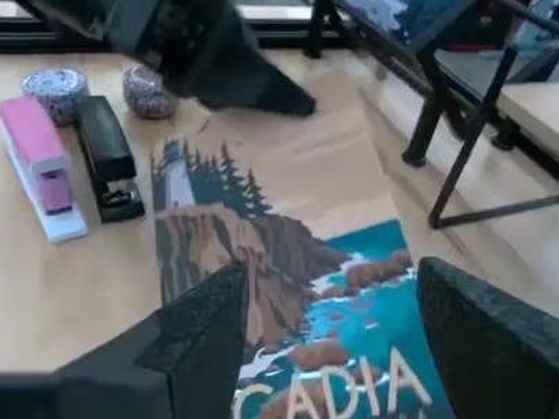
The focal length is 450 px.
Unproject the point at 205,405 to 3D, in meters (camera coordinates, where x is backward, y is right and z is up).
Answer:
(-0.072, -0.012, -0.031)

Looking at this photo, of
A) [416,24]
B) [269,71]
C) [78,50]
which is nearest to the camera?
[269,71]

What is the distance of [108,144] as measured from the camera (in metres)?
0.369

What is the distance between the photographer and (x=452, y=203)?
1.506 feet

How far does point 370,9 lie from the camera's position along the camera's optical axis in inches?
18.36

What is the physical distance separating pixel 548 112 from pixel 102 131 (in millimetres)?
344

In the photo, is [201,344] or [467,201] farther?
[467,201]

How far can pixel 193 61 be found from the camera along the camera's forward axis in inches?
10.14

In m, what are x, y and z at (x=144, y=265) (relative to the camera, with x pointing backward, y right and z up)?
(-0.353, -0.104, -0.043)

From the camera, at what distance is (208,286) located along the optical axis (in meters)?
0.089

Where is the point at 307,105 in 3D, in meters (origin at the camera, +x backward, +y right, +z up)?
(-0.282, 0.018, 0.065)

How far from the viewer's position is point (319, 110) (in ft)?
0.920

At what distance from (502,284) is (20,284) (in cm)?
37.8

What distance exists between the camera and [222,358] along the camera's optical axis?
0.080 metres

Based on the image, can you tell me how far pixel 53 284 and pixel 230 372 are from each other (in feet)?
0.942

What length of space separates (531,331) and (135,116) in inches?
19.47

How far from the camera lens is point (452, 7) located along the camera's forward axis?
0.398 m

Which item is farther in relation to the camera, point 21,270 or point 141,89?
point 141,89

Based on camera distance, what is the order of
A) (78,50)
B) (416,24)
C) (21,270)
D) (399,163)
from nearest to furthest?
(21,270)
(416,24)
(399,163)
(78,50)

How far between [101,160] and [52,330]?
0.419 ft

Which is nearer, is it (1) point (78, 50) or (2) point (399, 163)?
(2) point (399, 163)

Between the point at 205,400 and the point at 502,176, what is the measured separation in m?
0.519

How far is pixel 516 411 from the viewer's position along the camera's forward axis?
6.8 centimetres
